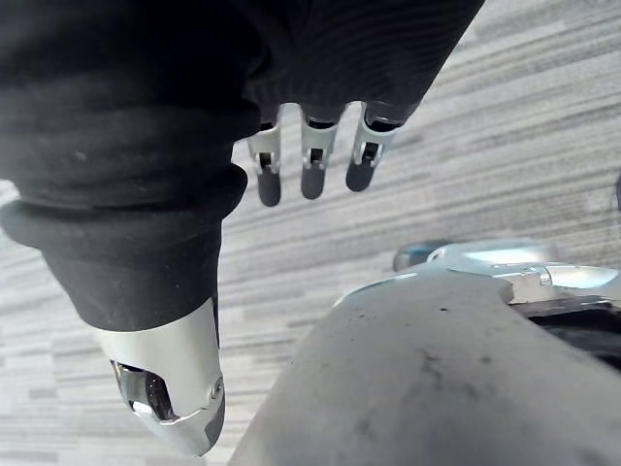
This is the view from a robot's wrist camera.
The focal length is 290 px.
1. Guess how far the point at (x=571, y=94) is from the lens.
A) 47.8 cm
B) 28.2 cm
A) 47.8 cm
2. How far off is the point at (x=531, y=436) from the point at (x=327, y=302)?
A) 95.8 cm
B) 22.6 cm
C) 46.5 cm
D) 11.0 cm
C) 46.5 cm
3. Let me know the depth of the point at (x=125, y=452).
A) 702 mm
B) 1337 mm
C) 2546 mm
A) 702 mm
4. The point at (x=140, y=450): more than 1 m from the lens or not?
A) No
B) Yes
A) No
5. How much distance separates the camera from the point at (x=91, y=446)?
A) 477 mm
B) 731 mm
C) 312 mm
B) 731 mm
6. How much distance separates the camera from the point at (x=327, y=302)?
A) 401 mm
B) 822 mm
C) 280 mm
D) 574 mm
D) 574 mm
